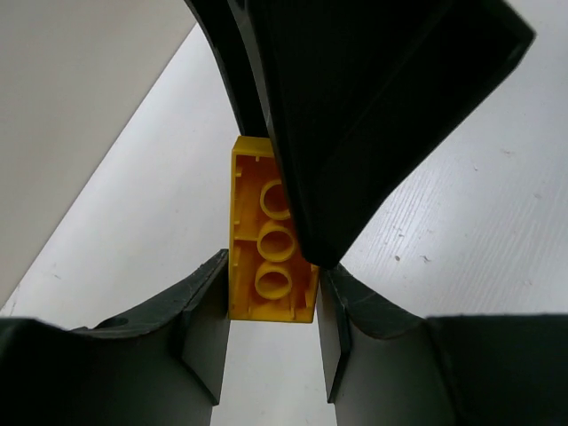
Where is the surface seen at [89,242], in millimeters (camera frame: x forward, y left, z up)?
(510, 292, -37)

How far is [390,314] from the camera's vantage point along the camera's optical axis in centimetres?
7.8

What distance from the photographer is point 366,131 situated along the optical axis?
8.9cm

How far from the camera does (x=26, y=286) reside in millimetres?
523

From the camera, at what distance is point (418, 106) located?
0.302 ft

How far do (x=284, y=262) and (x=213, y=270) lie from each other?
0.078ft

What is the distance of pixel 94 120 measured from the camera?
1.760 ft

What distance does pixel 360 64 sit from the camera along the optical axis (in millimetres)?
81

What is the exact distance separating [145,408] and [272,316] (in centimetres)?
6.6

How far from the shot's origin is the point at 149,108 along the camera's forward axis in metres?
0.57

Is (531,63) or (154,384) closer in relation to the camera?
(154,384)

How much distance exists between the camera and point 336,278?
4.16 inches

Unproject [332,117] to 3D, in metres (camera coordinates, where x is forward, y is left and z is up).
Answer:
(0.085, -0.011, 0.025)

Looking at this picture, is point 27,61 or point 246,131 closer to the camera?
point 246,131

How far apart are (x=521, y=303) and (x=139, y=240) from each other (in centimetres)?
44.9

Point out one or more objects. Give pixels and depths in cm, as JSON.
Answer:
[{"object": "yellow lego brick", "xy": [267, 267], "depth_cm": 11.6}]

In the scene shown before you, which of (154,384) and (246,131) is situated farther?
(246,131)

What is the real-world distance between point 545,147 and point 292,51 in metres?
0.37
